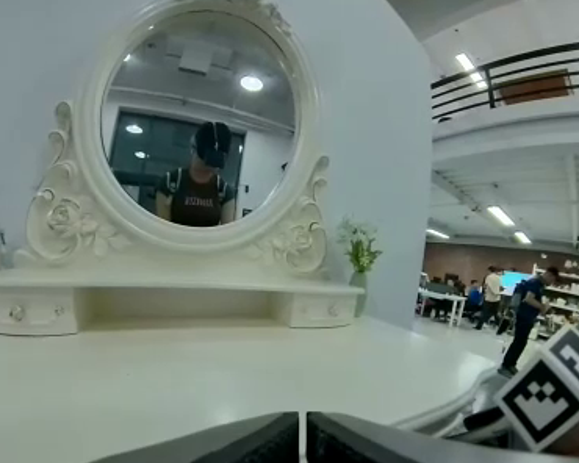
(1) The point at (404, 100) further away than the point at (356, 99)? (yes/no)
Solution: Yes
(2) Along the viewing direction, how far away is the point at (432, 362) (millimetres)? No need to be exact. Write numbers in words.
Solution: Three hundred thirteen millimetres
(3) Quick one: depth of the point at (273, 301) (millimetres)? No need to be exact. Write numbers in words.
Solution: Four hundred ninety-eight millimetres
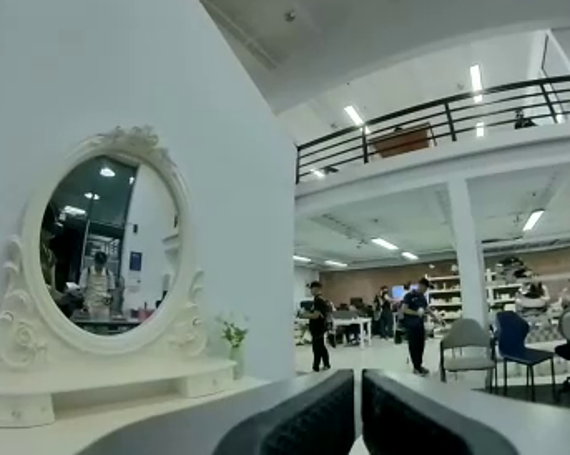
(4) The point at (220, 77) further away than the point at (319, 32)? (yes/no)
Solution: No
(5) Along the viewing direction, how far away is the point at (218, 180) (millimetres)? No need to be exact. Write numbers in words.
Solution: One thousand one hundred eighteen millimetres
(6) Quick one: depth of the point at (356, 72) (millimetres)? No need to be exact. Write numbers in words.
Solution: Four thousand eighty-two millimetres
